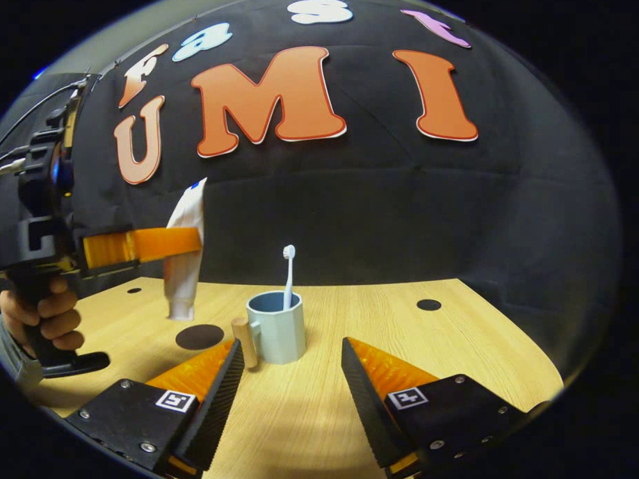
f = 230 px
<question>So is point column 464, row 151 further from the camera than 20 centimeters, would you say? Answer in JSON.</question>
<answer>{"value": true}</answer>
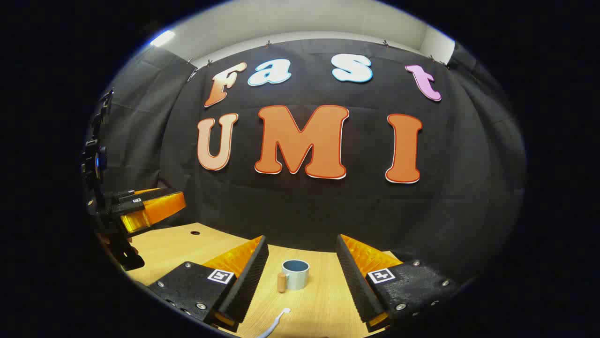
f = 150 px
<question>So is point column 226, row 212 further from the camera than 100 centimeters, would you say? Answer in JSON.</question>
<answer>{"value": false}</answer>
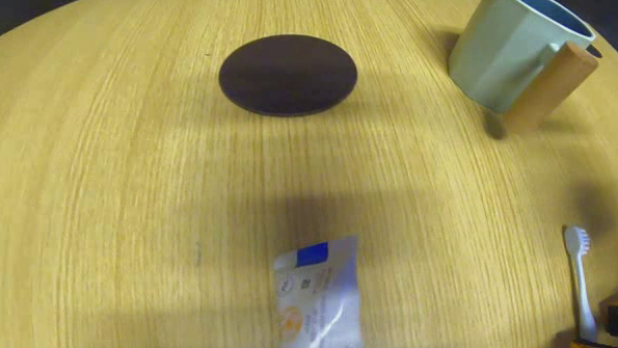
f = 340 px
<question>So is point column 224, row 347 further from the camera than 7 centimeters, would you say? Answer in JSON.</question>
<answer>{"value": true}</answer>
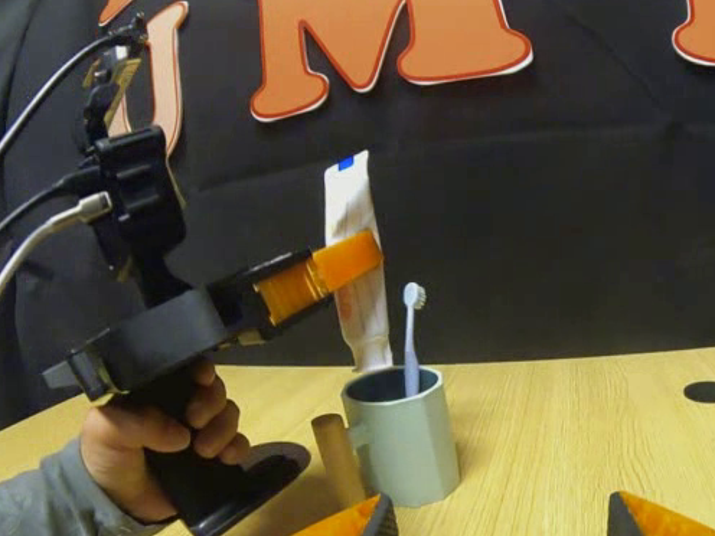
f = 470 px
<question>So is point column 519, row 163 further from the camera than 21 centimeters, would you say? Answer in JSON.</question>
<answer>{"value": true}</answer>
